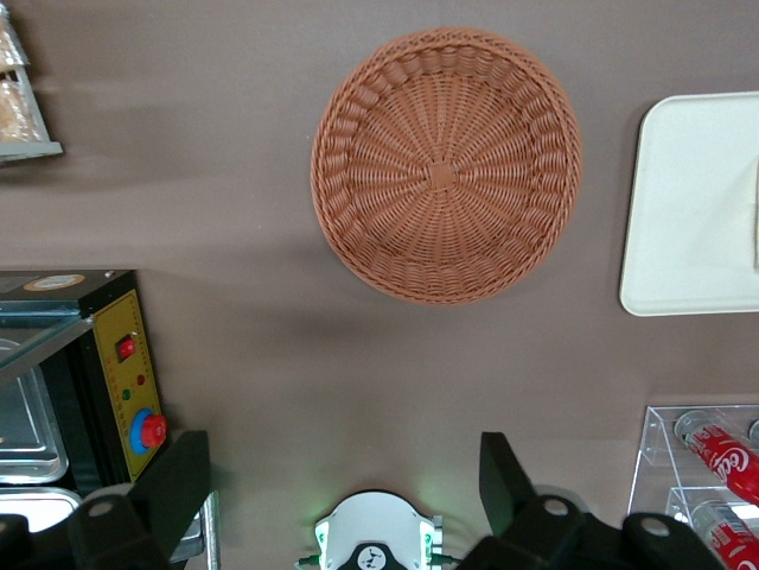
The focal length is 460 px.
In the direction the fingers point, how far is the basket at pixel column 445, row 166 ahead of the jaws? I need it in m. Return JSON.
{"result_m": 0.401}
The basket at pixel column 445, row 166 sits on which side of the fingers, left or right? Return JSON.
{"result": "right"}
